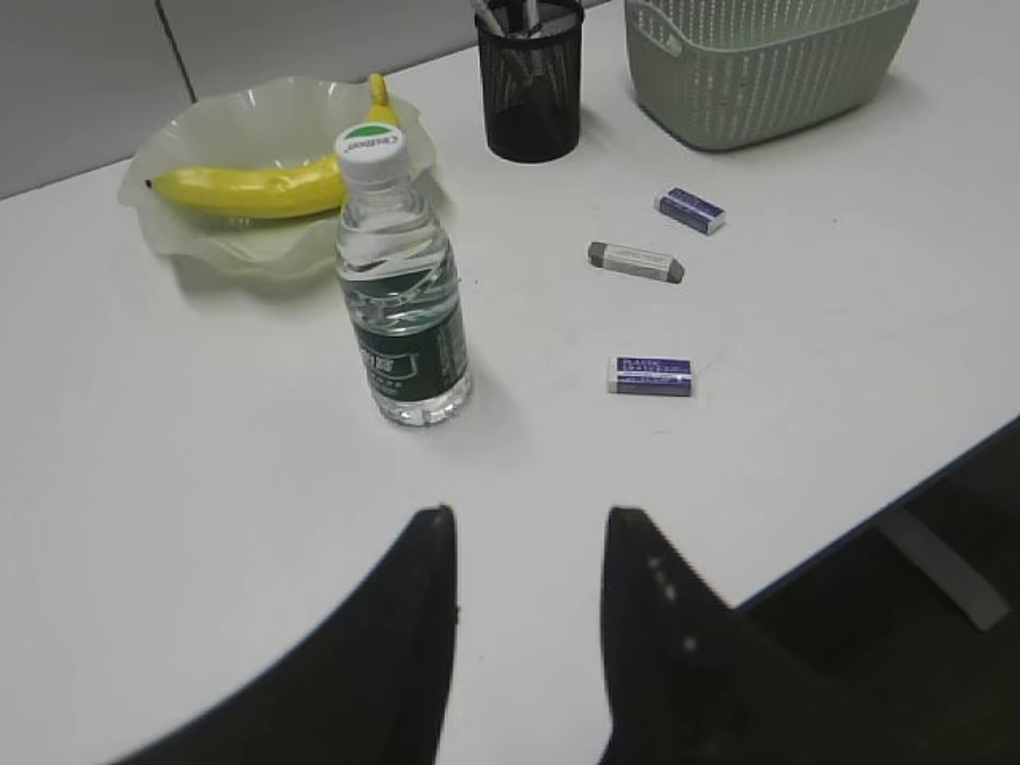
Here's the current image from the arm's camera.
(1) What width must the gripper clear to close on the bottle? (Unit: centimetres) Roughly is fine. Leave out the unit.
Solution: 5
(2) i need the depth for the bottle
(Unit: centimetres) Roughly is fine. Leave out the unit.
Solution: 36
